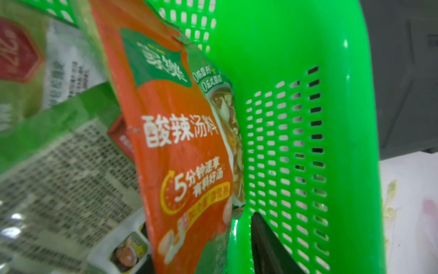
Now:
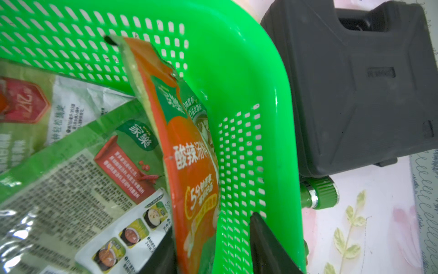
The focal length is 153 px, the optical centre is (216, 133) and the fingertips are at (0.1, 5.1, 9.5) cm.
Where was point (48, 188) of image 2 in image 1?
[48, 169]
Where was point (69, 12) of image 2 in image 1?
out of view
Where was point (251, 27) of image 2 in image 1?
out of view
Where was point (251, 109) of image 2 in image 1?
[302, 75]
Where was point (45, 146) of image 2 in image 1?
[40, 112]
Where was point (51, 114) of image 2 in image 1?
[46, 72]
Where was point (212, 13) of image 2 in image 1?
out of view
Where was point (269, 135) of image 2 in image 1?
[335, 105]
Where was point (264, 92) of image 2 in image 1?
[329, 49]
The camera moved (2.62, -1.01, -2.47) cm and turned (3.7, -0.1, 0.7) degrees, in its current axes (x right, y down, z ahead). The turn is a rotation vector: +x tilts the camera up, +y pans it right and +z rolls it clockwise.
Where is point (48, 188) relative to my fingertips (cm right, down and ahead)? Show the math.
Match in image 1: (48, 169)
Lens distortion: small
Corrected for the turn = (48, 169) rotated by (-3.7, 0.1, -0.7) degrees = (46, 182)
Disparity in y = 182 - 188 = -6 px, too small to triangulate
Estimated depth ≈ 8.2 cm
Right of the camera ≈ -9.0 cm
Down from the camera ≈ 2.7 cm
Offset = (right, down, depth) - fingertips = (-9.0, 2.7, 8.2) - (0.1, 5.1, 9.5) = (-9.1, -2.4, -1.3) cm
Between the fingers? no
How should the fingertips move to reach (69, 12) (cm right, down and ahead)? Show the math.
Match in image 1: out of view, so can't triangulate
Estimated depth ≈ 9.3 cm
Right of the camera ≈ -9.0 cm
Down from the camera ≈ -6.9 cm
Offset = (right, down, depth) - fingertips = (-9.0, -6.9, 9.3) - (0.1, 5.1, 9.5) = (-9.1, -12.0, -0.2) cm
Between the fingers? no
